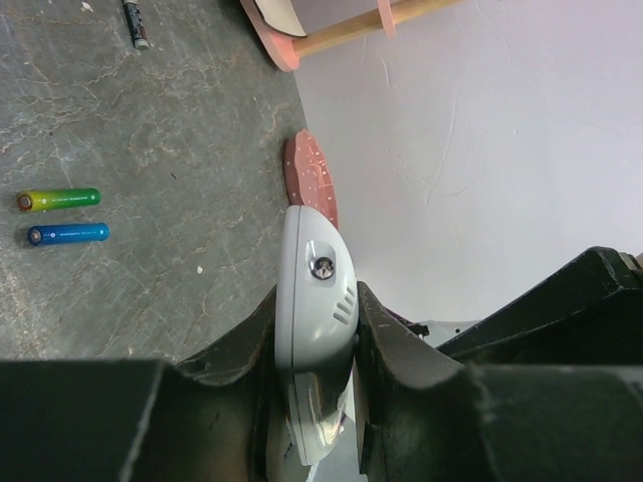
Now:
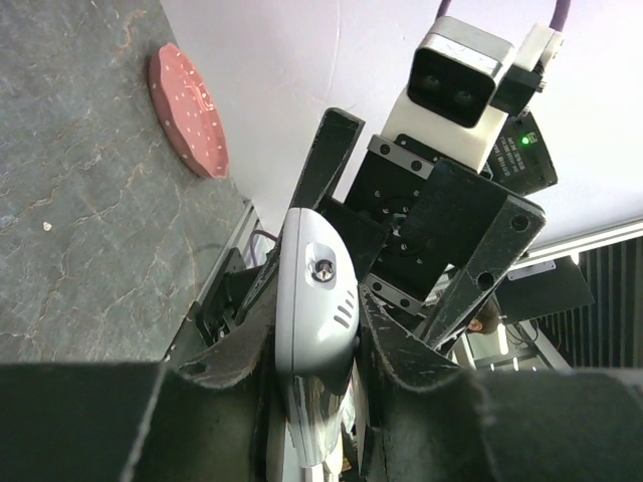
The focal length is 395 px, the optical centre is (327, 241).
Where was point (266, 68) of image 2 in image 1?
[381, 153]
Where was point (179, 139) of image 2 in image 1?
hidden
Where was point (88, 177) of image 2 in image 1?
[232, 233]
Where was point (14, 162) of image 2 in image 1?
[188, 216]
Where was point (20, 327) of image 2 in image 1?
[170, 350]
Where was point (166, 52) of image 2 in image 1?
[300, 136]
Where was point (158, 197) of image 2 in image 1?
[278, 257]
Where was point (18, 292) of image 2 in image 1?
[173, 320]
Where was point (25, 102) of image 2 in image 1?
[201, 172]
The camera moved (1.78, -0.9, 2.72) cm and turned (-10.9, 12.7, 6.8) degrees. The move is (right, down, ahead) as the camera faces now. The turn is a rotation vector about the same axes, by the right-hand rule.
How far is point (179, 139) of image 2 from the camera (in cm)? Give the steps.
Same point in image 1: hidden, so can't triangulate
Depth ≈ 49.8 cm
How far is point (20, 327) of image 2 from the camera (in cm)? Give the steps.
Same point in image 1: (170, 350)
Lens distortion: small
Corrected for the turn = (170, 350) rotated by (10.9, -12.7, -6.8) degrees = (78, 305)
Parallax in x = 78 - 20 = 58 px
Pixels from centre = 78 - 327 = -249 px
Depth = (focal length · move right - pixels from centre · move ahead) / parallax = (395 · 1.78 - (-249) · 2.72) / 58 = (703.1 - (-677.28)) / 58 = 1380.38 / 58 = 23.8 cm
